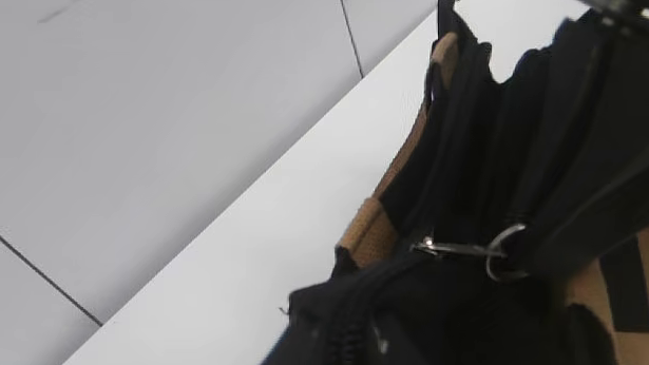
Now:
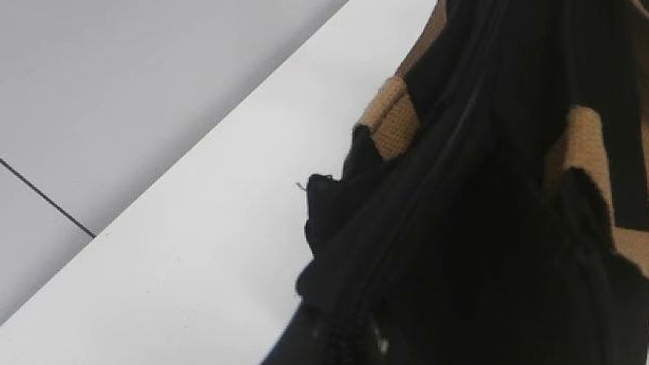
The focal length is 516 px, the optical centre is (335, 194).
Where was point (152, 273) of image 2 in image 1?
[158, 361]
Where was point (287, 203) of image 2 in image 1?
[291, 286]
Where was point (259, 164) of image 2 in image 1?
[263, 248]
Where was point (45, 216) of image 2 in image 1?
[54, 305]
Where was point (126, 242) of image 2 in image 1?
[132, 329]
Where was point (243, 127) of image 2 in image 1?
[247, 212]
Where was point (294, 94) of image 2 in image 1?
[297, 180]
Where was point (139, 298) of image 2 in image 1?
out of view
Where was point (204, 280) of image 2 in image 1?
out of view
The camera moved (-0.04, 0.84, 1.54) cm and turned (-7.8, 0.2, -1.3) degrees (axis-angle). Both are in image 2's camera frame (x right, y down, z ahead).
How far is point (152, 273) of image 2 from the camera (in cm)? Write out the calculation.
Same point in image 1: (158, 361)
Lens distortion: small
With the camera's turn undone = (158, 361) rotated by (7.8, -0.2, 1.3) degrees = (159, 282)
Parallax in y = 282 - 273 = 9 px, too small to triangulate
Depth: about 35.3 cm
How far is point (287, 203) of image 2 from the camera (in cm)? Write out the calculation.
Same point in image 1: (291, 286)
Lens distortion: small
With the camera's turn undone = (291, 286) rotated by (7.8, -0.2, 1.3) degrees = (289, 214)
Parallax in y = 214 - 203 = 11 px
Pixels from centre = 214 - 194 = 20 px
Depth = (focal length * move down - pixels from centre * move ahead) / parallax = (516 * 0.84 - 20 * 1.54) / 11 = (433.44 - 30.8) / 11 = 402.64 / 11 = 36.6 cm
